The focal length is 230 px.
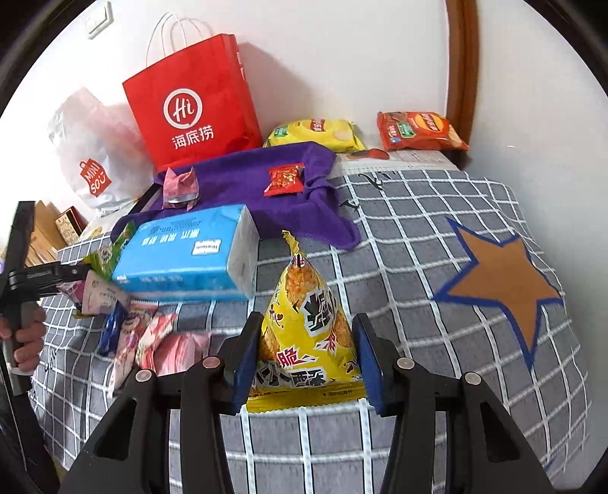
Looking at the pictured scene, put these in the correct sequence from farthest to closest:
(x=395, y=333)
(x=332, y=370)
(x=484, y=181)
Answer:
(x=484, y=181), (x=395, y=333), (x=332, y=370)

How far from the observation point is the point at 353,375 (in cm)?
9.4

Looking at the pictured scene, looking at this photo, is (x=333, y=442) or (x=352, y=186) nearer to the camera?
(x=333, y=442)

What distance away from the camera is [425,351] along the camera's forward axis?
0.155 meters

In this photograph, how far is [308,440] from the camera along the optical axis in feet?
0.415

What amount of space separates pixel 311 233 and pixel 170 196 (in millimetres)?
234

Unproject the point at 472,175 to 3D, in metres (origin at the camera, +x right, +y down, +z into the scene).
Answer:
(0.285, -0.145, 0.317)

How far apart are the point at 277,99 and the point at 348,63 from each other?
17.4 cm

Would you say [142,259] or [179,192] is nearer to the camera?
[142,259]

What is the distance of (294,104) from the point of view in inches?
16.86

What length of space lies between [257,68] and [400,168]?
0.353 m

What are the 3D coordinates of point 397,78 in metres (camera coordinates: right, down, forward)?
(0.195, -0.396, 0.374)

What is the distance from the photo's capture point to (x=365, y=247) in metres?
0.236

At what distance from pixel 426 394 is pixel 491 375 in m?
0.140

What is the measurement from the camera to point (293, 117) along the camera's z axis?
0.452 meters

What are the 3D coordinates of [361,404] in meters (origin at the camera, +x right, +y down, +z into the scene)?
(0.037, 0.101, 0.137)

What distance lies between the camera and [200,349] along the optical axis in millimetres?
175

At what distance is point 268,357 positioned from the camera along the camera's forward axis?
0.312 feet

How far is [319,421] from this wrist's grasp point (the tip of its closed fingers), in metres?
0.077

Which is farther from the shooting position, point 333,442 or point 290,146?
point 290,146

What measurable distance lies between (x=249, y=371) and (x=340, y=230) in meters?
0.185

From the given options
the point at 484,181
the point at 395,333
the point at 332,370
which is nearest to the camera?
the point at 332,370

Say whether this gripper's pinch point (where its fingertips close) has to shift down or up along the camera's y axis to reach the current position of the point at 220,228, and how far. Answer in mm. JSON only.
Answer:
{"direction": "up", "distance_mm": 64}

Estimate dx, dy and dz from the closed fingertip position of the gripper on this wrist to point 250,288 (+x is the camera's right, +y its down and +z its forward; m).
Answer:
(-0.057, -0.008, 0.092)

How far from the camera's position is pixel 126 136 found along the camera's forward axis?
0.345 m

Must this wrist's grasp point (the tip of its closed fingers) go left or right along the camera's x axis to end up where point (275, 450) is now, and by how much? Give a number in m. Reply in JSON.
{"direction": "left", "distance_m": 0.025}

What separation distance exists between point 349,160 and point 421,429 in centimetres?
40.2
